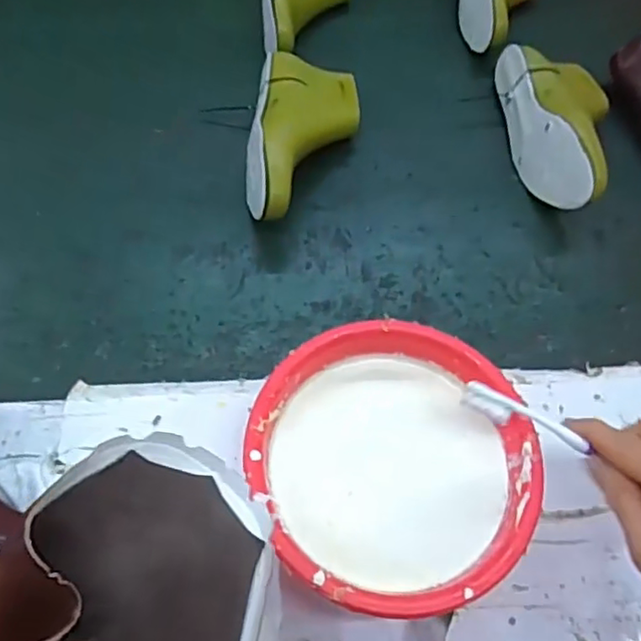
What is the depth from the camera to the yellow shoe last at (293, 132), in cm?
64.6
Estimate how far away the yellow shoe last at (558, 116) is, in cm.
67.7
